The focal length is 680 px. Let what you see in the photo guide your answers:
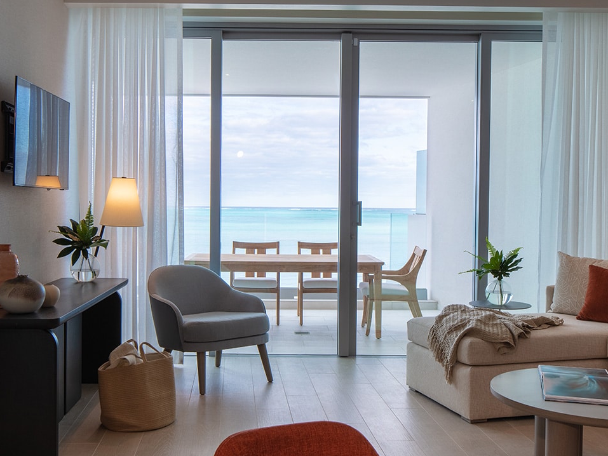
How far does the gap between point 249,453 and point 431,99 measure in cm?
457

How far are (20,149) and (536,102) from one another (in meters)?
3.83

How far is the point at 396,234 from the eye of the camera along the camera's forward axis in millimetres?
5425

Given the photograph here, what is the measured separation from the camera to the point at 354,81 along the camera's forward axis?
5.39 meters

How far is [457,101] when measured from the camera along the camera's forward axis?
5.46m

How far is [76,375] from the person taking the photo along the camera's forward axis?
398cm

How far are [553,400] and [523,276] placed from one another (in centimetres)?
271

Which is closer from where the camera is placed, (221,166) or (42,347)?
(42,347)

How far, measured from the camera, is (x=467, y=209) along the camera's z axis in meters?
5.44

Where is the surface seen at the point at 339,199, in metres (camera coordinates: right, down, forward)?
(0.28, -0.23, 5.40)

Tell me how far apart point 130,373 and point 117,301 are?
1015mm

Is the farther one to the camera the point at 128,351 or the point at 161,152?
the point at 161,152

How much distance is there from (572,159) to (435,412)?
7.62 feet

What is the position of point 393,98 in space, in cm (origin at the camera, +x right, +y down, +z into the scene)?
(72, -104, 543)

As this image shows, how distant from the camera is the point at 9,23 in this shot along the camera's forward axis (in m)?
3.61

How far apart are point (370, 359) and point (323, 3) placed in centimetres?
270

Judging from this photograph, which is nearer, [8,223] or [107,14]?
[8,223]

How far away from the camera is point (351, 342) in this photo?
17.7 ft

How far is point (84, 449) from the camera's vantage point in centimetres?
329

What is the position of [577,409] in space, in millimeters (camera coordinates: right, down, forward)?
(1064, 706, 2671)

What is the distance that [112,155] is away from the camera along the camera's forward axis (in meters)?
4.96

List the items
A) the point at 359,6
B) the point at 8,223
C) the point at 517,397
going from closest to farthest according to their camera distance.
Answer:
the point at 517,397 → the point at 8,223 → the point at 359,6

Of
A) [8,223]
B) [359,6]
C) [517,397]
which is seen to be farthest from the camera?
[359,6]
